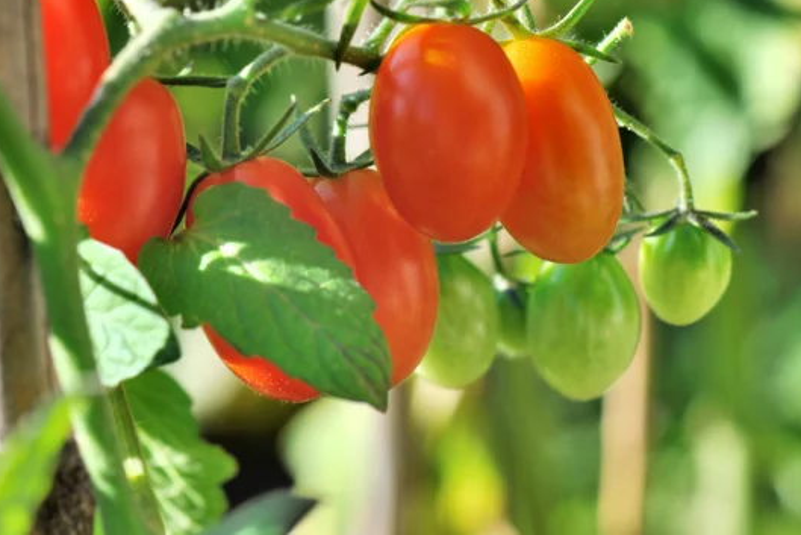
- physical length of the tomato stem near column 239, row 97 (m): 0.020
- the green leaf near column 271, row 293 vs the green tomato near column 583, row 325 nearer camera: green leaf
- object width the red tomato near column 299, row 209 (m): 0.029
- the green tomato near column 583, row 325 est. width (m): 0.024
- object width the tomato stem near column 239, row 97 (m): 0.003
